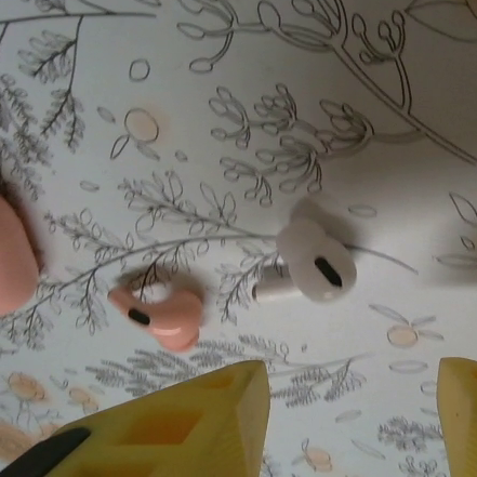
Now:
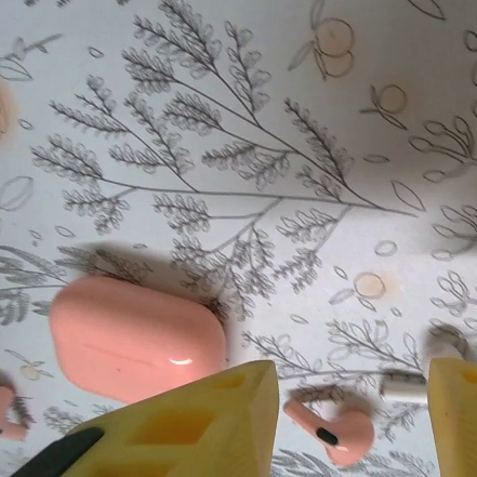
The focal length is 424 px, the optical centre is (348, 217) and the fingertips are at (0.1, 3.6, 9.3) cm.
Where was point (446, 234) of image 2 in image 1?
[195, 34]
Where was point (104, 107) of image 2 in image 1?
out of view
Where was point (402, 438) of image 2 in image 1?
[244, 318]
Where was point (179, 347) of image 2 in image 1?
out of view
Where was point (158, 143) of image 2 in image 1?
out of view
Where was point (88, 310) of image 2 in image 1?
out of view
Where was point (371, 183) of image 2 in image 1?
out of view
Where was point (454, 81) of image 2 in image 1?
out of view
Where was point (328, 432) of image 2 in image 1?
[139, 312]
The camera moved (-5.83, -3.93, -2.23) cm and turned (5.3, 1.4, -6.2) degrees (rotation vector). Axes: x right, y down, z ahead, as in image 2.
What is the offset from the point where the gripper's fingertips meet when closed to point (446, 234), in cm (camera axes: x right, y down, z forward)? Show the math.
In image 1: (195, 34)
Lens distortion: small
Corrected for the turn = (195, 34) rotated by (-5.3, -1.4, 6.2) degrees = (207, 62)
Parallax in x = 207 − 446 = -239 px
Pixels from centre = 207 − 348 = -141 px
Depth = (focal length × move right − pixels from centre × move ahead) / parallax = (424 × (-5.83) − (-141) × (-2.23)) / (-239) = (-2471.92 − 314.43) / (-239) = -2786.35 / (-239) = 11.7 cm
Right of the camera = (x − centre x) × depth / focal length = (446 − 348) × 11.7 / 424 = 2.7 cm
Down from the camera = (y − centre y) × depth / focal length = (234 − 217) × 11.7 / 424 = 0.5 cm
Offset = (right, down, depth) − fingertips = (2.7, 0.5, 11.7) − (0.1, 3.6, 9.3) = (2.6, -3.1, 2.4) cm
Would the fingertips close on that exact spot? no
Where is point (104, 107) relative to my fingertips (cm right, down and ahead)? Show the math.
In image 1: out of view, so can't triangulate
Estimated depth ≈ 12.3 cm
Right of the camera = (x − centre x) × depth / focal length = (104 − 348) × 12.3 / 424 = -7.1 cm
Down from the camera = (y − centre y) × depth / focal length = (107 − 217) × 12.3 / 424 = -3.2 cm
Offset = (right, down, depth) − fingertips = (-7.1, -3.2, 12.3) − (0.1, 3.6, 9.3) = (-7.2, -6.8, 3.0) cm
Would the fingertips close on that exact spot? no
